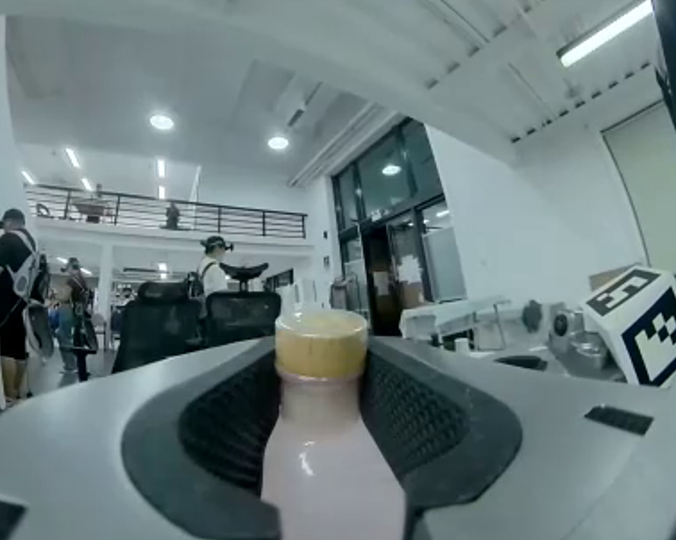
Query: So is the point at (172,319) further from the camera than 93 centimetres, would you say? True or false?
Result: True.
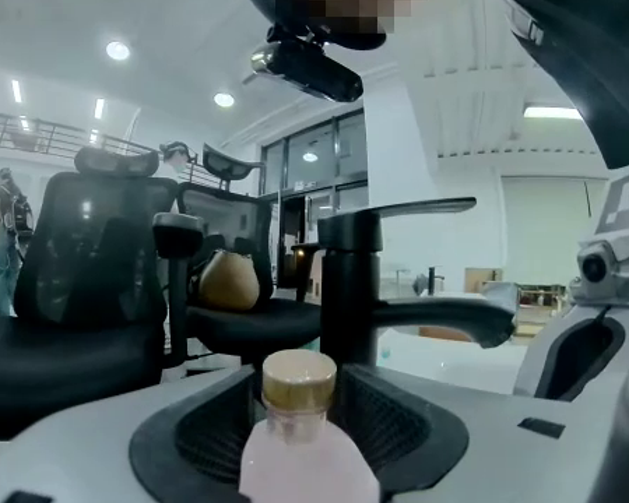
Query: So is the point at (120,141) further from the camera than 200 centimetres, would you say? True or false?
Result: True.
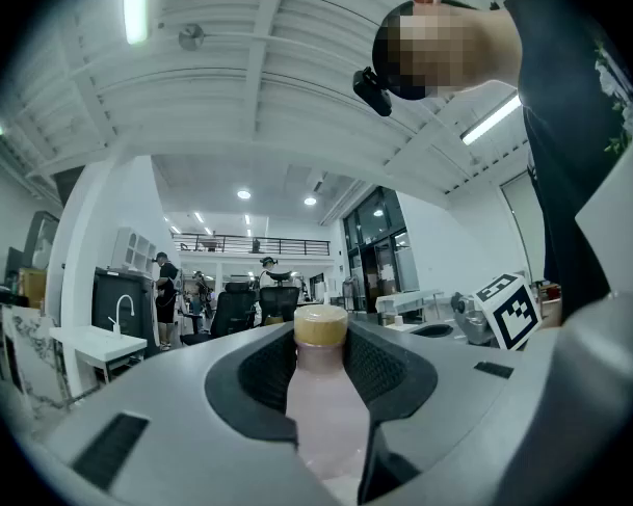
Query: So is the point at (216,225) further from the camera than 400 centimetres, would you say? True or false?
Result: True.
